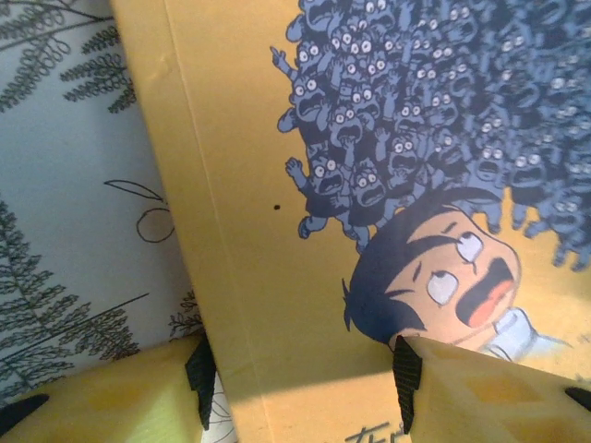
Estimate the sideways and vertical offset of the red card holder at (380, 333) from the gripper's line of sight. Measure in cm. Can't see any red card holder
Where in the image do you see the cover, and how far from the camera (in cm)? (323, 138), 8.1 cm
